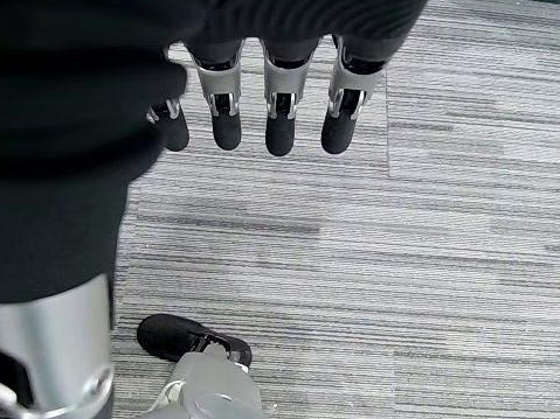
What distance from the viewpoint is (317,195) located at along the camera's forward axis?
2.186ft

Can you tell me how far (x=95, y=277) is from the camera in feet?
0.220

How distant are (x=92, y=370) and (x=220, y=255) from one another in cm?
54.2

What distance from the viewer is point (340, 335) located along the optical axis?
593 mm

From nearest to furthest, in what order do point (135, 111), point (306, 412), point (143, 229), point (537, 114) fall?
point (135, 111), point (306, 412), point (143, 229), point (537, 114)

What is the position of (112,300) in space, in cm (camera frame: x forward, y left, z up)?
(7.6, 3.6, -2.0)

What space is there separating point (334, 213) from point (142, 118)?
60.7 centimetres

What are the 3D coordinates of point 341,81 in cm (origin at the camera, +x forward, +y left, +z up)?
(13.4, -2.1, 4.5)

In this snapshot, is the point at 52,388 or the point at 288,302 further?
the point at 288,302

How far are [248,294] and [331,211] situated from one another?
206 millimetres

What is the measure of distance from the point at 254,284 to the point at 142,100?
0.562 metres

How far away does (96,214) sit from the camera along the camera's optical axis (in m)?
0.061

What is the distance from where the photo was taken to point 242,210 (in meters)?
0.644

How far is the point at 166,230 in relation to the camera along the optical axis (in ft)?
2.038

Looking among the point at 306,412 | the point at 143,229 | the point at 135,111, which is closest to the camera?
the point at 135,111

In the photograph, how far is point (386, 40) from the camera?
0.310 feet

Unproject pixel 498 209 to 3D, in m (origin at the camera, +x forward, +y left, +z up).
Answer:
(0.691, -0.386, -0.001)

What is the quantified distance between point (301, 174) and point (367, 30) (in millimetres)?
590

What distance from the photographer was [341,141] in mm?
169

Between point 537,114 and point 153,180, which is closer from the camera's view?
point 153,180

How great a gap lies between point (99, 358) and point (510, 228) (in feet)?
2.449

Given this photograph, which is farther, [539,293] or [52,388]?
[539,293]

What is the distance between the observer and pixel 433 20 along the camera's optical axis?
808 mm
